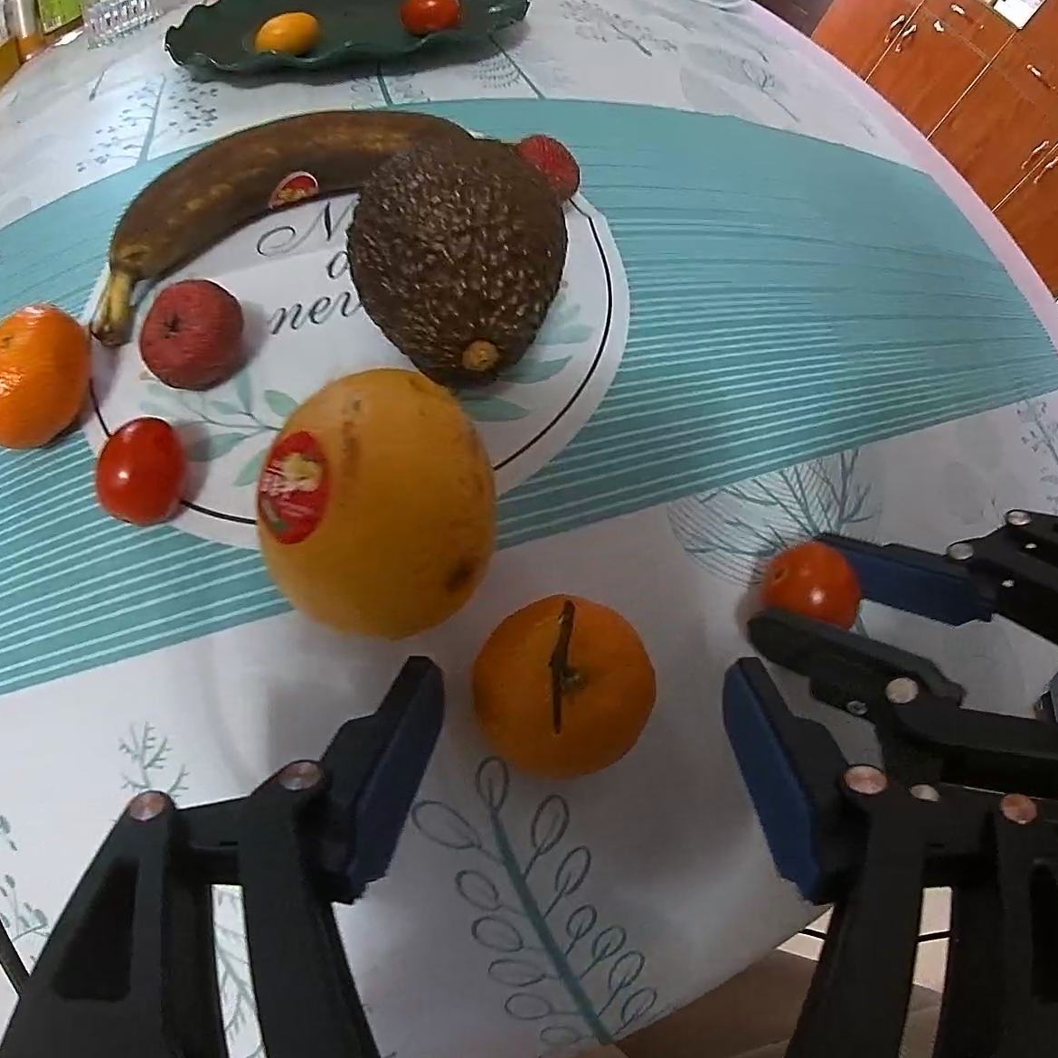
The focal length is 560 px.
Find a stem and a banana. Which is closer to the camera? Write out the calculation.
Stem: at (562, 675), depth ≈ 10.1 cm
Banana: at (215, 190), depth ≈ 13.2 cm
Compare the depths: 10.1 < 13.2
Closer to the camera: stem
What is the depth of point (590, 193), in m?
0.205
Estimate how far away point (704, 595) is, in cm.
15.6
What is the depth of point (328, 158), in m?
0.150
